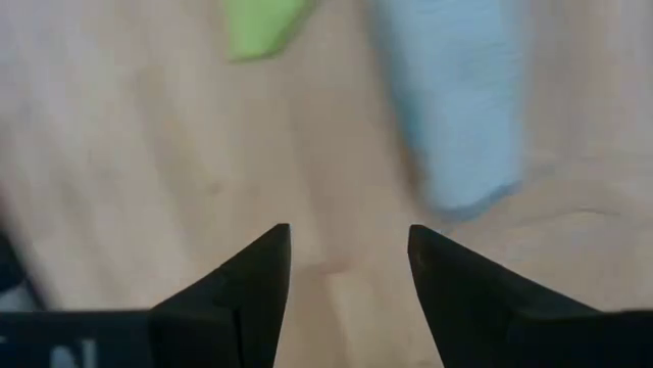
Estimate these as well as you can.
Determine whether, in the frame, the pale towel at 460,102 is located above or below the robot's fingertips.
above
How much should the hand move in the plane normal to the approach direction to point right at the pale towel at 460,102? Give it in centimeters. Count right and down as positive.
[8.0, -2.8]
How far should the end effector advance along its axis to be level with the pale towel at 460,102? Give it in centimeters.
13.5
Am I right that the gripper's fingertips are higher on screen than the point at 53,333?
yes
